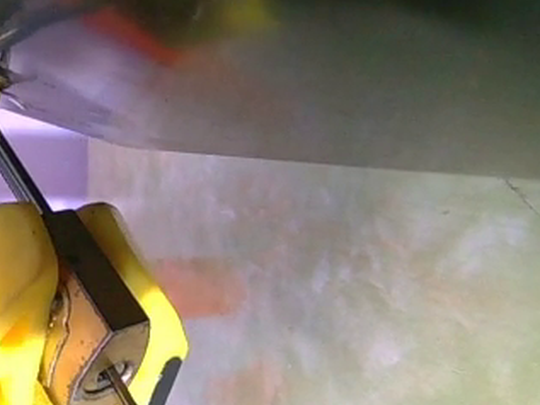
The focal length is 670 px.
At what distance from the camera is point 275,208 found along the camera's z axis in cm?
24.4

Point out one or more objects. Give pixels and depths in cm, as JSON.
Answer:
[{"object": "padlock", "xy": [92, 332], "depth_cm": 9.5}]

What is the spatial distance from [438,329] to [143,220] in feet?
0.965

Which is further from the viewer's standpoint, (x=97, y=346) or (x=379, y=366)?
(x=379, y=366)

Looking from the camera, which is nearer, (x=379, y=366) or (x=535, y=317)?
(x=535, y=317)

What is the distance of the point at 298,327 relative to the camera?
22.6 centimetres

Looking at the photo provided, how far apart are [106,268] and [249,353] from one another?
172 mm

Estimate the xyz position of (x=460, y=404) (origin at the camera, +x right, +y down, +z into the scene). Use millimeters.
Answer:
(42, 45, 153)

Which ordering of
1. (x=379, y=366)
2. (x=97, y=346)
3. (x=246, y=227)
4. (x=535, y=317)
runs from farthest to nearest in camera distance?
(x=246, y=227) → (x=379, y=366) → (x=535, y=317) → (x=97, y=346)

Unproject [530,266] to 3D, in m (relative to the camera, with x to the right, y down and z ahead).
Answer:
(0.050, 0.013, 0.137)

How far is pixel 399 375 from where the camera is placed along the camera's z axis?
0.175 metres

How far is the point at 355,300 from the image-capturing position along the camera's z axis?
194 mm

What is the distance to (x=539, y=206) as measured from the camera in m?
0.135

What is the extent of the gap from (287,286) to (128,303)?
139 millimetres

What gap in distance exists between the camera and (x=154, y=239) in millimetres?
400

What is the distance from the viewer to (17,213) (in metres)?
0.099

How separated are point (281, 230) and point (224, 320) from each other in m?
0.071

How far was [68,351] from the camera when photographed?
0.099 meters
